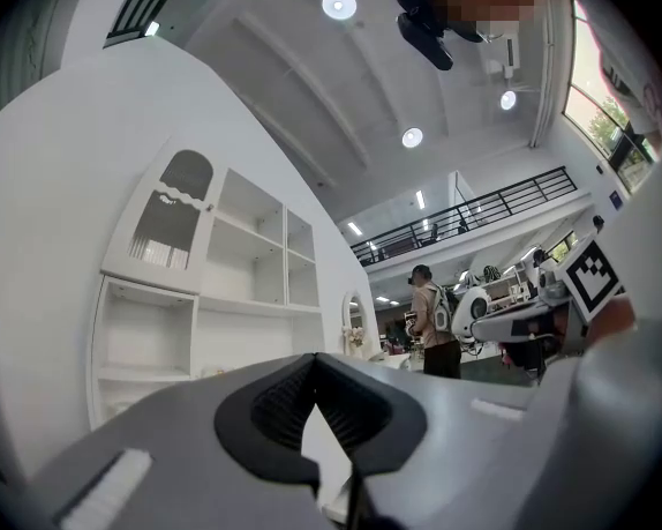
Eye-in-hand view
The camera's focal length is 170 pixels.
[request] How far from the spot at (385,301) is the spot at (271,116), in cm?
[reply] Roughly 727.9 centimeters.
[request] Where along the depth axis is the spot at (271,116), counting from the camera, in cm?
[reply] Roughly 363.5 centimeters.
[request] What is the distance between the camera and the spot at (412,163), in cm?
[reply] Roughly 509.7 centimeters.
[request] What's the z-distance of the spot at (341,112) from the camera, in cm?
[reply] Roughly 399.6 centimeters.
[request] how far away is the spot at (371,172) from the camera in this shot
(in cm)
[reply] Roughly 552.0 centimeters.
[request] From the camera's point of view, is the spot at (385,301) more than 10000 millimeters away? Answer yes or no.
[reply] No.
